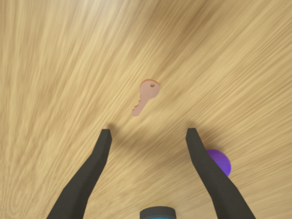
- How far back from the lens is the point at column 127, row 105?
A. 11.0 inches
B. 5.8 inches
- B. 5.8 inches
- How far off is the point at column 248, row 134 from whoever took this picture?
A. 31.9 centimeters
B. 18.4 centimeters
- B. 18.4 centimeters
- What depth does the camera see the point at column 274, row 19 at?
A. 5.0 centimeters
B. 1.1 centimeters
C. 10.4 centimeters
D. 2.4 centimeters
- C. 10.4 centimeters
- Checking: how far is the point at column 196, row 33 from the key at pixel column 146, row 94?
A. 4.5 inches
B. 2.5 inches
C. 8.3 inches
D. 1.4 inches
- B. 2.5 inches
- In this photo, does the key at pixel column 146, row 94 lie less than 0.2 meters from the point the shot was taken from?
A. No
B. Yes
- B. Yes
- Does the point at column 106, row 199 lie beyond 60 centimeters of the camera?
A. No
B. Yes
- A. No
